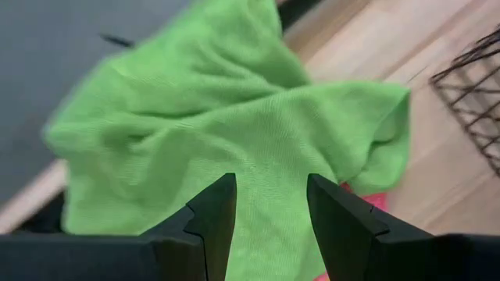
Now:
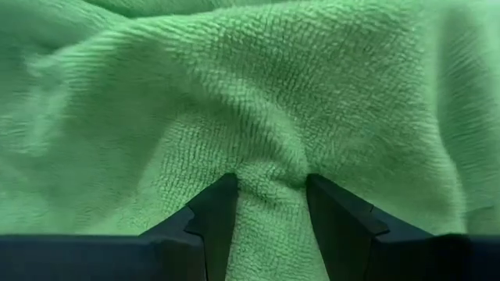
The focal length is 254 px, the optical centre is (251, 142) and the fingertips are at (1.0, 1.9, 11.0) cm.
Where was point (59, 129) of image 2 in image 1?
[145, 172]
